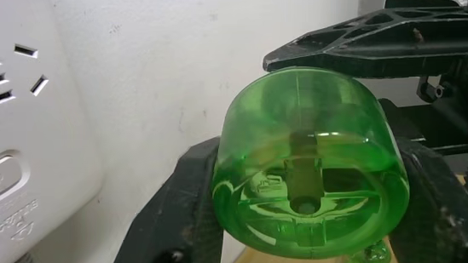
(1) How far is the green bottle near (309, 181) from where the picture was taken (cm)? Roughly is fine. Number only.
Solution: 7
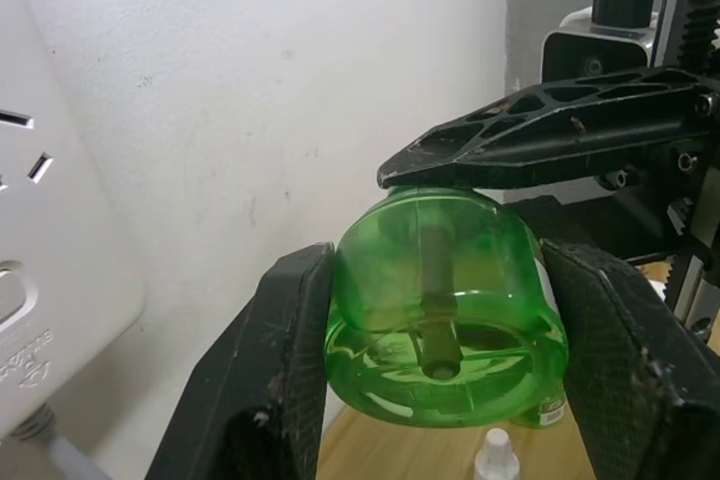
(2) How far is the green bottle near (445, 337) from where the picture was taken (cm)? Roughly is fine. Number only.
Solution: 8
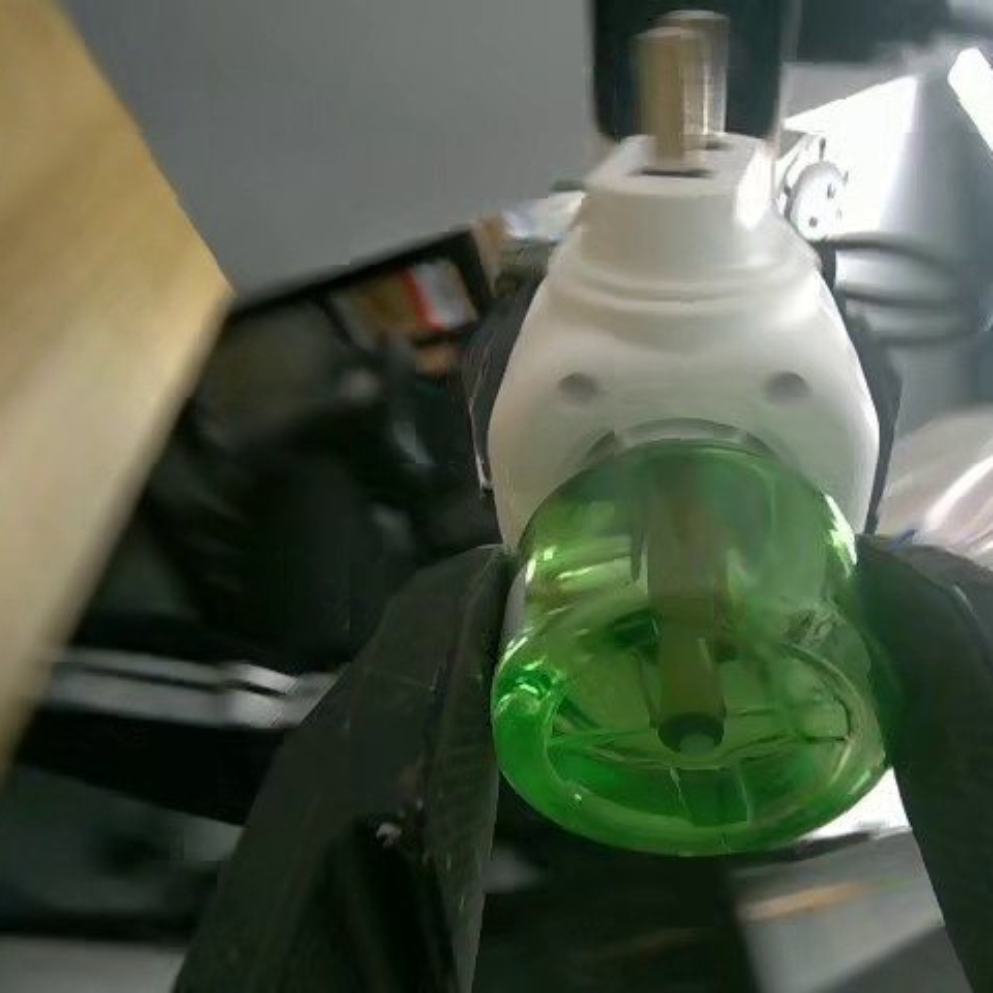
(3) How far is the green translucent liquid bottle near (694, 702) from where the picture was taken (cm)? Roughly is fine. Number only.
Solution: 8
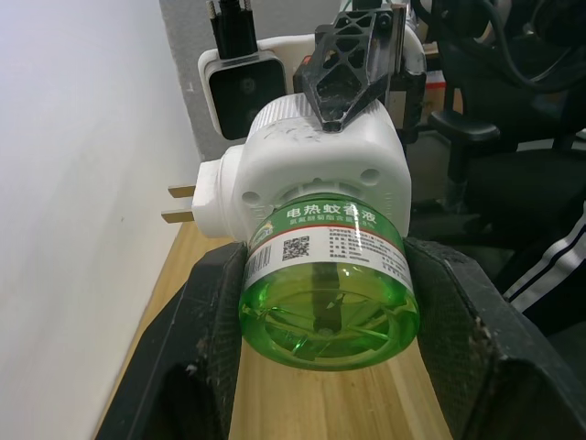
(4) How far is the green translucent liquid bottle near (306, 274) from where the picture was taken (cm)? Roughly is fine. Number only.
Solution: 7
